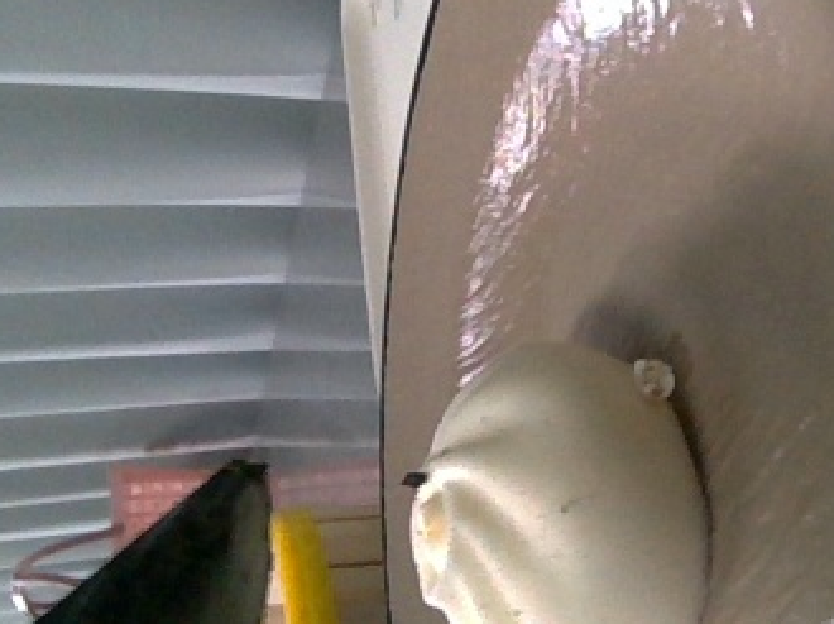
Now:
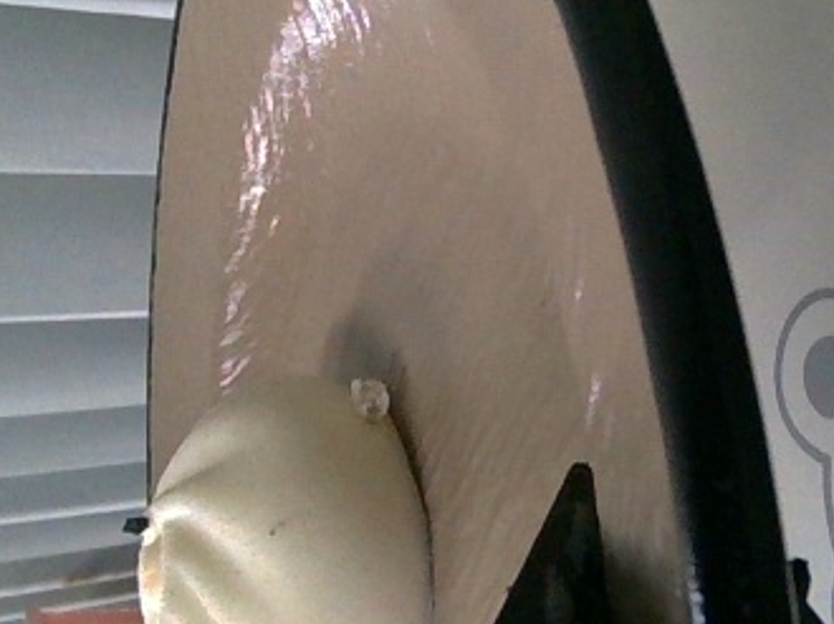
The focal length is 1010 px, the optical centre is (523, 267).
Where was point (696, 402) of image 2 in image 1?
on the gripper
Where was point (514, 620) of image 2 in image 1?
on the gripper
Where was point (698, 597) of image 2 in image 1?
on the gripper
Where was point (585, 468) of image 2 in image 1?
on the gripper
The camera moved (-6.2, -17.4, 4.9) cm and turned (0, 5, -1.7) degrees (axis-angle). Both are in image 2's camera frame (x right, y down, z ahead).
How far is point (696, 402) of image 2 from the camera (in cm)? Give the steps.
Match in image 1: it moves with the camera, so can't triangulate
Depth ≈ 6.1 cm
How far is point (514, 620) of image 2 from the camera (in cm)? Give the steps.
Match in image 1: it moves with the camera, so can't triangulate
Depth ≈ 7.5 cm
